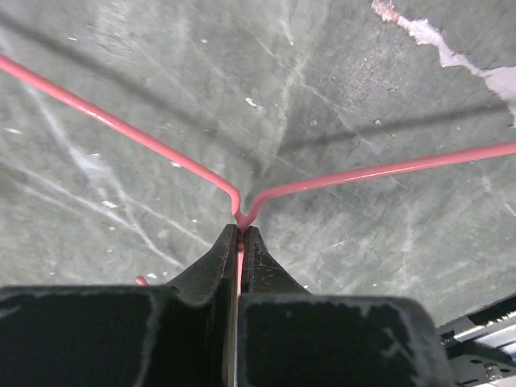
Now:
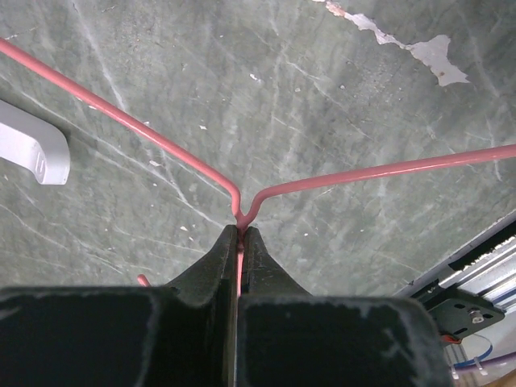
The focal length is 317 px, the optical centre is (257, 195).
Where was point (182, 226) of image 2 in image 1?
[150, 274]
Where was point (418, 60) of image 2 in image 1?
[494, 92]
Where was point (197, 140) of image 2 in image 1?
[167, 180]
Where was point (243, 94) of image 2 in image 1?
[235, 125]
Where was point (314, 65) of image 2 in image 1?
[342, 91]
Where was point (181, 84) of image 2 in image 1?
[144, 106]
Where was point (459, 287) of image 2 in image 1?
[477, 340]
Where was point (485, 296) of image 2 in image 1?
[505, 349]
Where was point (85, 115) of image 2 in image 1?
[3, 141]
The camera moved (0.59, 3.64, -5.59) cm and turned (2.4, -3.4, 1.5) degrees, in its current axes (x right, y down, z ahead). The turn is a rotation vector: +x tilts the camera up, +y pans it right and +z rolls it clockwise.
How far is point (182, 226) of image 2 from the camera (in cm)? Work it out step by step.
Same point in image 1: (150, 274)
Lens distortion: small
With the camera's turn undone = (150, 274) rotated by (-2.4, 3.4, -1.5) degrees = (172, 289)
Shift in y = 289 - 226 = 63 px
Pixels from centre = 289 - 195 = 94 px
Depth = (focal length * move down - pixels from centre * move ahead) / shift = (317 * 3.64 - 94 * (-5.59)) / 63 = (1153.88 - (-525.46)) / 63 = 1679.34 / 63 = 26.7 cm
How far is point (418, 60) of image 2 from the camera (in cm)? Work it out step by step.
Same point in image 1: (494, 92)
Lens distortion: small
With the camera's turn undone = (494, 92) rotated by (-2.4, 3.4, -1.5) degrees = (518, 95)
Shift in x = 518 - 418 = 100 px
Pixels from centre = 518 - 257 = 261 px
Depth = (focal length * move right - pixels from centre * move ahead) / shift = (317 * 0.59 - 261 * (-5.59)) / 100 = (187.03 - (-1458.99)) / 100 = 1646.02 / 100 = 16.5 cm
